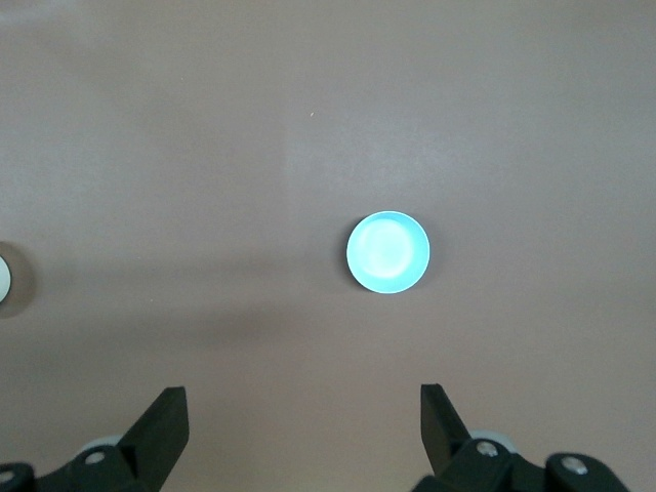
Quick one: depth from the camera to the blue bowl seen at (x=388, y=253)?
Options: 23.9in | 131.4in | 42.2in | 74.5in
23.9in
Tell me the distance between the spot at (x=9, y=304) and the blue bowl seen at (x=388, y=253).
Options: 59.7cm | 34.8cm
59.7cm
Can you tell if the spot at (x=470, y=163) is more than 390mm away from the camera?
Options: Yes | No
Yes
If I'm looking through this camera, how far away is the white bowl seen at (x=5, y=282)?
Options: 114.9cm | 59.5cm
59.5cm
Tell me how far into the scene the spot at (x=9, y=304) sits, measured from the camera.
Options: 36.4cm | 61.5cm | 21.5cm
61.5cm
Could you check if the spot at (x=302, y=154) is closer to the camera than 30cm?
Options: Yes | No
No
